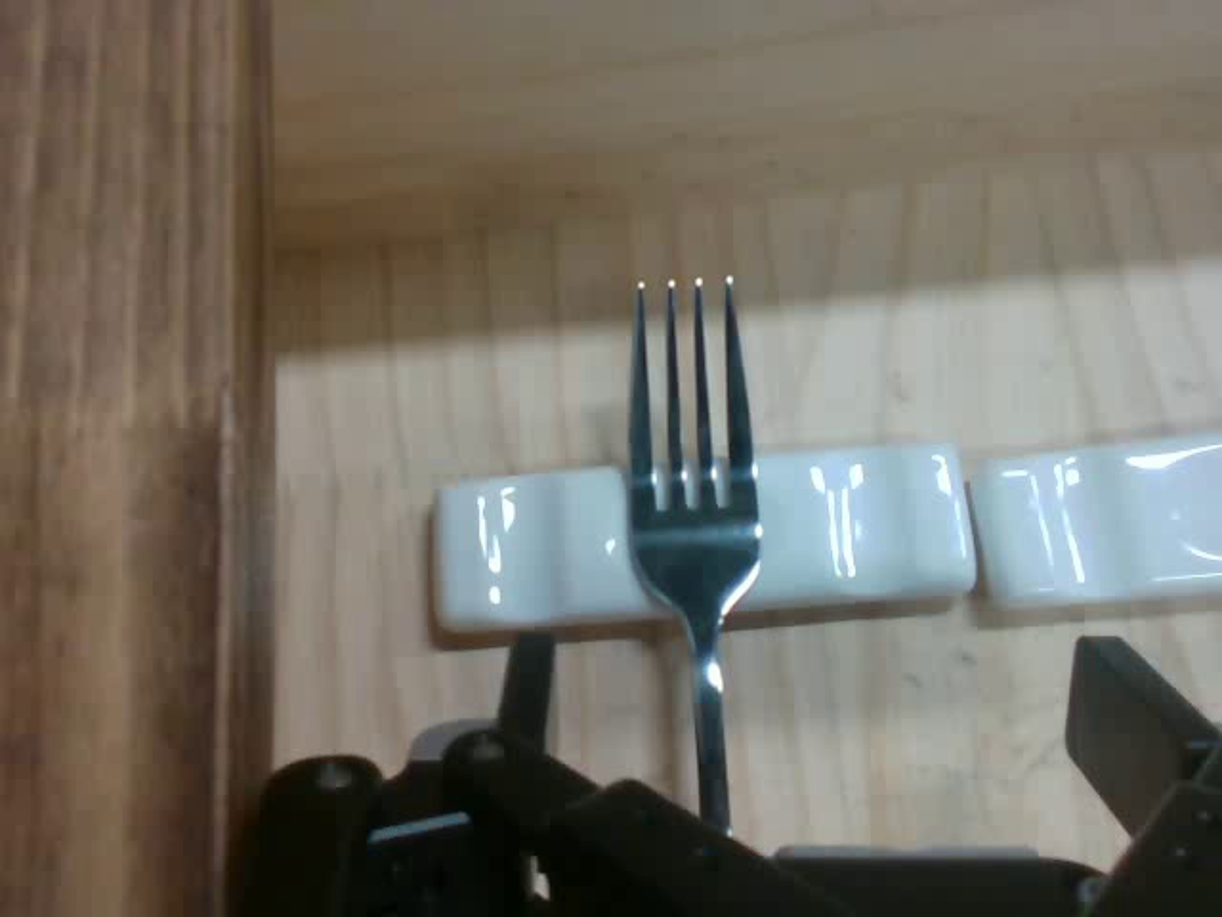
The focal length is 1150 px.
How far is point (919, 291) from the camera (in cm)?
27.7
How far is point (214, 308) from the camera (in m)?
0.159
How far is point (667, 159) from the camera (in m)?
0.267
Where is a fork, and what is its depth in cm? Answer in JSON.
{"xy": [694, 553], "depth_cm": 24.7}
